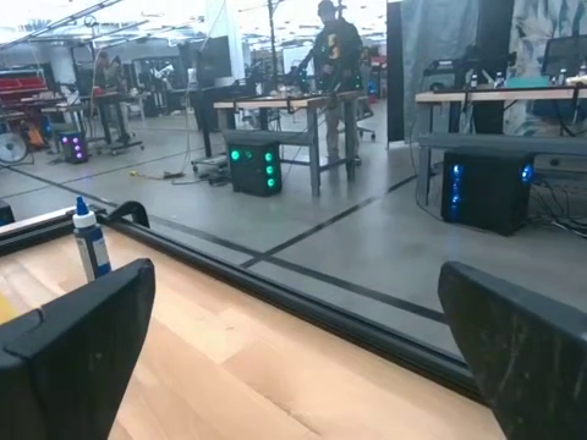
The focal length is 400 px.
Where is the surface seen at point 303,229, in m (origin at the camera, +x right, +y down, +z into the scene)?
(0.065, 0.063, 2.731)

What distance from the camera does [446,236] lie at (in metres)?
2.50

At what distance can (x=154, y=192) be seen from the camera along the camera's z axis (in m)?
3.84

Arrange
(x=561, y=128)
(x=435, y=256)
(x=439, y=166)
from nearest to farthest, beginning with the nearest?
(x=435, y=256) < (x=561, y=128) < (x=439, y=166)

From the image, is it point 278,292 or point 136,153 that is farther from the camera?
point 136,153

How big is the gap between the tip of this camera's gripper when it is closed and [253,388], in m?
0.25

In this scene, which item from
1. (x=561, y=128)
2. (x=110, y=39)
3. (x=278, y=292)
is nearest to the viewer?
(x=278, y=292)

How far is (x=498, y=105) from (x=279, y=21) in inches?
89.82

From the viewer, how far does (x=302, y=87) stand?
3.39 metres

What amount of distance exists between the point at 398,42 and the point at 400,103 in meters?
0.62

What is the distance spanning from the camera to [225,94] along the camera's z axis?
3.50 meters

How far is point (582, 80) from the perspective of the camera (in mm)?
2314

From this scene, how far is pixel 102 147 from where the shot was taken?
508.1 centimetres

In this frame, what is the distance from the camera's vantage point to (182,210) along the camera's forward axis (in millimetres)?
3264

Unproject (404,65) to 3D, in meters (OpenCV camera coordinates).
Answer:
(1.090, -1.536, 4.009)

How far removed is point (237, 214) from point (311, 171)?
2.487 feet

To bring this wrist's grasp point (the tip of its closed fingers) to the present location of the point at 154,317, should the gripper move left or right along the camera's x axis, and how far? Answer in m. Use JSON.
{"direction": "left", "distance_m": 0.157}

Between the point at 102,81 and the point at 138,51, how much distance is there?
0.58 meters

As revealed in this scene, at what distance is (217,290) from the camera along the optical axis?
48.0 centimetres

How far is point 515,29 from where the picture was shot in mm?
3727

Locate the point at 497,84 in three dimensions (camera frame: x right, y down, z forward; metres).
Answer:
(1.252, -0.835, 2.531)

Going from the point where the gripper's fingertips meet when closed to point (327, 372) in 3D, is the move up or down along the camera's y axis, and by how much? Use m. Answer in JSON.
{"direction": "down", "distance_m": 0.111}

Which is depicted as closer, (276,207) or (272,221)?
(272,221)

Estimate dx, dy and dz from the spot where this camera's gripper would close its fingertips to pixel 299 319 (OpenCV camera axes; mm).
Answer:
(3, 85, 302)

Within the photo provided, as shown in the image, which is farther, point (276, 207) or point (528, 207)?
point (276, 207)

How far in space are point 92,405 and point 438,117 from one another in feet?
10.53

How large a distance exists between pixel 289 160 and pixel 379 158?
111.7cm
